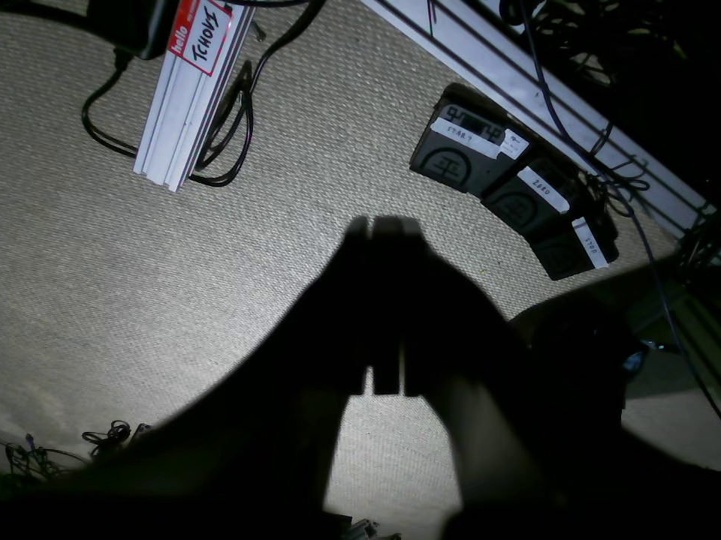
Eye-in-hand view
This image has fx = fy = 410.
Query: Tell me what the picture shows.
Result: A dark gripper is over a beige woven surface with metal rails, loose black cables and three dark blocks with white labels around it.
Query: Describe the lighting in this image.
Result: Dim and uneven, with dark shadows.
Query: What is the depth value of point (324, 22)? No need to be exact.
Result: 20 in
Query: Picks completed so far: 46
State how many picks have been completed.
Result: 46 picks have been completed.
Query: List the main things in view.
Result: Metal rails, black cables, dark labelled blocks, a name sticker, gripper.
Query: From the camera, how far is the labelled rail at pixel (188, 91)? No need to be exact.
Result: 19 in
